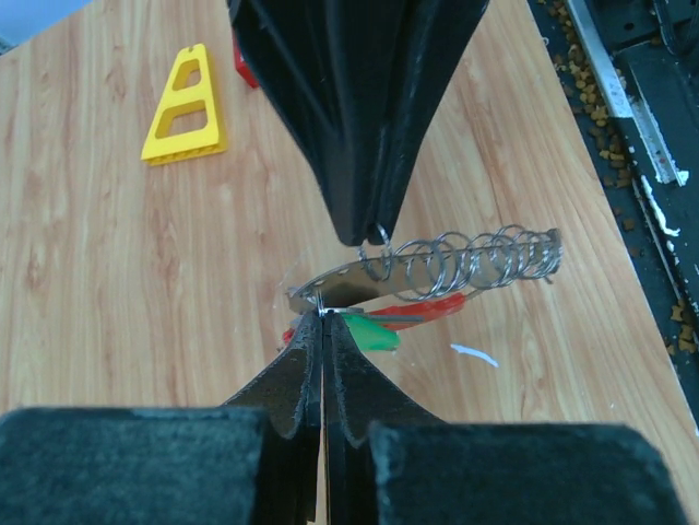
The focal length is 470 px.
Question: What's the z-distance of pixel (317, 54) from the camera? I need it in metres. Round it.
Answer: approx. 0.13m

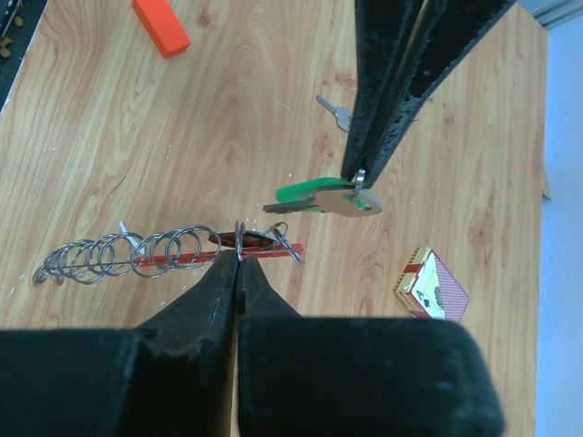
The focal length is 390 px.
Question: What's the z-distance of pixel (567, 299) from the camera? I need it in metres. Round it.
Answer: approx. 0.60m

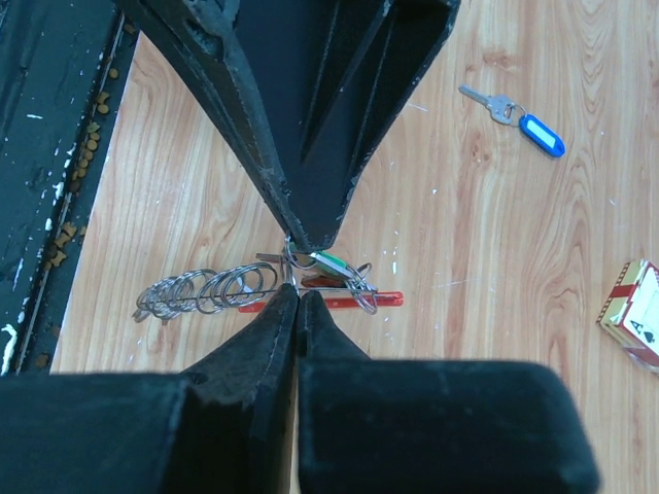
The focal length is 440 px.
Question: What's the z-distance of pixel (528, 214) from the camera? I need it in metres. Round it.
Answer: approx. 0.37m

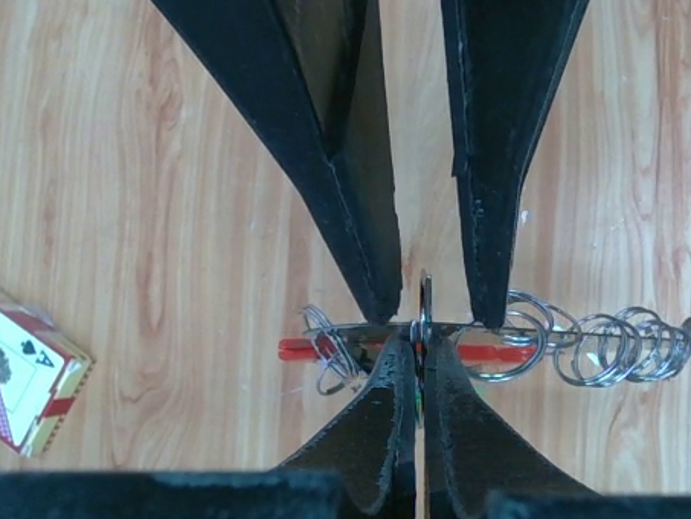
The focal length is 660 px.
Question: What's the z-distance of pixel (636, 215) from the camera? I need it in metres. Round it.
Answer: approx. 0.33m

